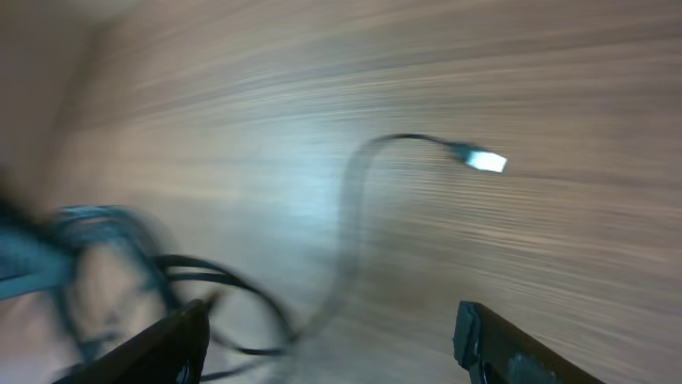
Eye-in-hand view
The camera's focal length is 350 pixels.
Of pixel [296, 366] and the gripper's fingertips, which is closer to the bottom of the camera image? Pixel [296, 366] is nearer the bottom of the camera image than the gripper's fingertips.
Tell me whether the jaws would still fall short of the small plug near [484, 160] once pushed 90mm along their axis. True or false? True.
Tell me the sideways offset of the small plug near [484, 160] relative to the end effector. It comes to 111mm right.
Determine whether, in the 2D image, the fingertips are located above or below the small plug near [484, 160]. In the 2D image, the fingertips are below the small plug near [484, 160].
